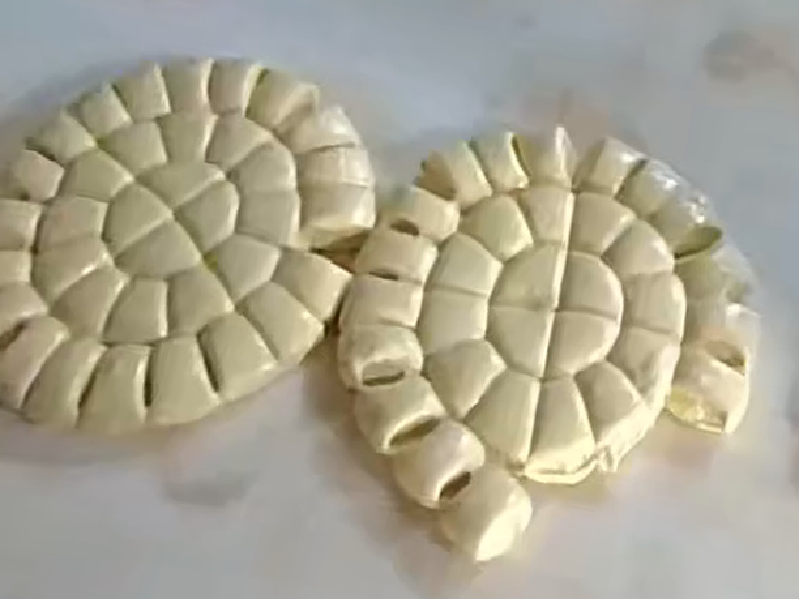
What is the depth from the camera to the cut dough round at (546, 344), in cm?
65.1
